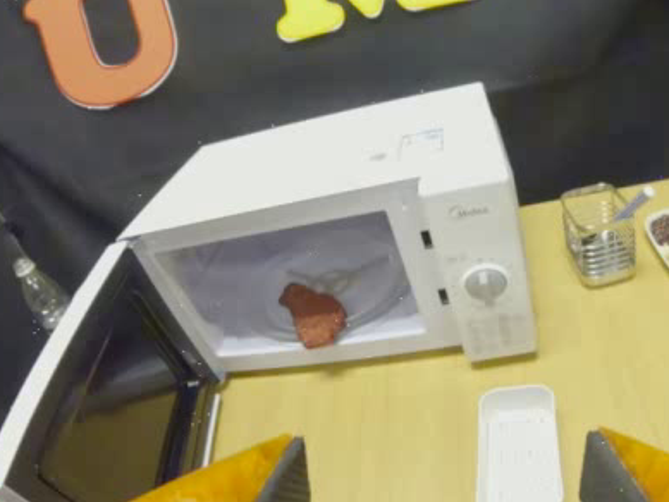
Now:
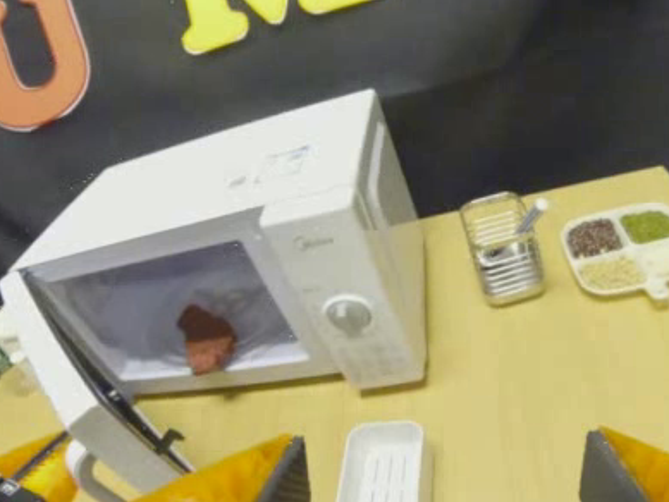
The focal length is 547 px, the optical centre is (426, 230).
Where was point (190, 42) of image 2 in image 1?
[284, 29]
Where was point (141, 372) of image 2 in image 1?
[241, 348]
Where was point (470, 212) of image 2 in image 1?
[568, 201]
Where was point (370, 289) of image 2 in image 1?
[511, 259]
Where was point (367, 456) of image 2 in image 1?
[498, 419]
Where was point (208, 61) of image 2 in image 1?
[300, 49]
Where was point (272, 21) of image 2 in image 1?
[368, 15]
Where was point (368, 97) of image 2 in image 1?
[478, 89]
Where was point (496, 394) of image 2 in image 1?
[605, 363]
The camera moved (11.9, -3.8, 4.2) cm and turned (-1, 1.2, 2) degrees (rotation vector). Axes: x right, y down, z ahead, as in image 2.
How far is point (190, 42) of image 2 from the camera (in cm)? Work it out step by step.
In image 1: (284, 29)
Lens distortion: too large to triangulate
Estimated depth ≈ 80.7 cm
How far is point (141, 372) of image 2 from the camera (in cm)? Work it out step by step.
In image 1: (241, 348)
Lens distortion: too large to triangulate
Estimated depth ≈ 62.2 cm
